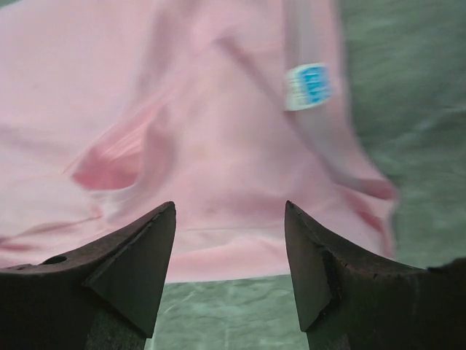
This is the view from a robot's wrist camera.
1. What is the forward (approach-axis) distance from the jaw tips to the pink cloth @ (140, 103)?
8.4 centimeters
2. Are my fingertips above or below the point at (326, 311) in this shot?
above
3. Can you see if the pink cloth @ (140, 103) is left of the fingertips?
yes
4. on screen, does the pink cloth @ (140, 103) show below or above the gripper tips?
above
